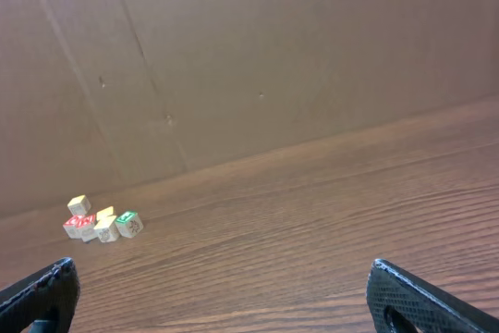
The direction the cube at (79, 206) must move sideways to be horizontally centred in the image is right.
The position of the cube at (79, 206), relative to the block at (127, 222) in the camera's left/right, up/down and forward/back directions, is 14.0 centimetres left, 0.7 centimetres up and 12.8 centimetres forward.
